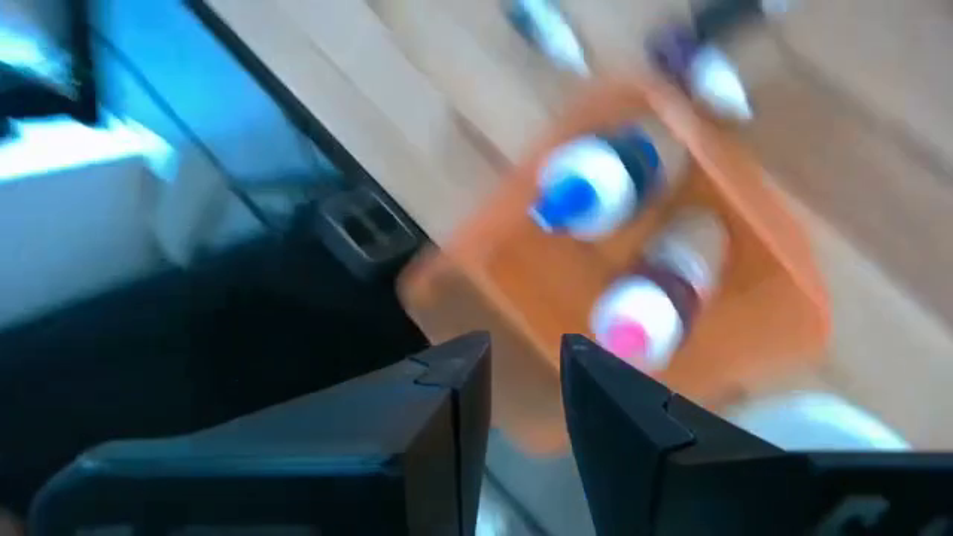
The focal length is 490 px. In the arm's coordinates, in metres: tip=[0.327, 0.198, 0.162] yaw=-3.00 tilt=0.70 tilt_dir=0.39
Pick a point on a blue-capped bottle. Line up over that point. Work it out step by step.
Blue-capped bottle: at (600, 173)
Where the gripper would land: (737, 171)
Error right in the image: about -0.024 m
Error up in the image: about 0.017 m
Image right, in the arm's axes = (cos(yaw), sin(yaw)) = (cos(-3.00), sin(-3.00)) = (-0.990, -0.141)
Image up, in the arm's axes = (-sin(yaw), cos(yaw)) = (0.141, -0.990)
Move = error right * image right + error up * image up = -0.024 * (-0.990, -0.141) + 0.017 * (0.141, -0.990) = (0.026, -0.013) m
Goal = tip + move = (0.327, 0.198) + (0.026, -0.013) = (0.353, 0.185) m
Length of the move = sqrt(0.026^2 + (-0.013)^2) = 0.029 m
Lined up already (within 0.02 m)? 0.029 >= 0.02, so no
